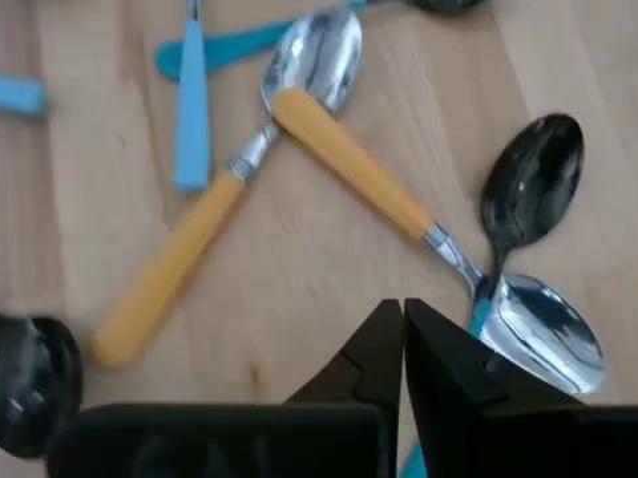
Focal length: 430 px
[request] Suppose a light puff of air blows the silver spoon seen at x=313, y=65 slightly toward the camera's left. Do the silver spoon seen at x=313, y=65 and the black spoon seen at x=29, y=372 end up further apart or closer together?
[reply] closer together
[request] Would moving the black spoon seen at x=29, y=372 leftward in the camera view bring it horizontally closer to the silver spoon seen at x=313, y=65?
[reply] no
